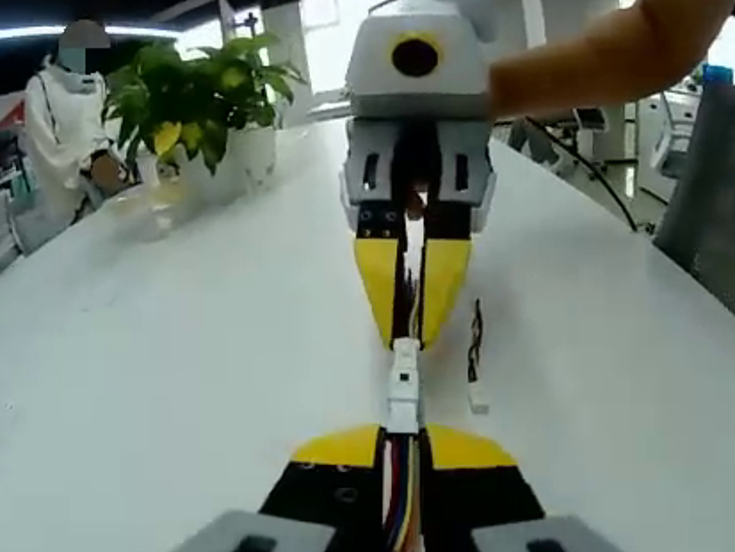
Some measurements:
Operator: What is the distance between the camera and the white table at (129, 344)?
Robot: approx. 11 inches
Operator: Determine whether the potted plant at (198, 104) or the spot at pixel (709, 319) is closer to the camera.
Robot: the spot at pixel (709, 319)
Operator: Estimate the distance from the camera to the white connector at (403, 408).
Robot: approx. 5 inches
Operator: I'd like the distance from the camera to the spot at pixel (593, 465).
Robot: approx. 5 inches
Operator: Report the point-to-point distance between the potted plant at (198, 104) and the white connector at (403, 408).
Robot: approx. 23 inches
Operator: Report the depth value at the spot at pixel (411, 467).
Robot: approx. 4 inches
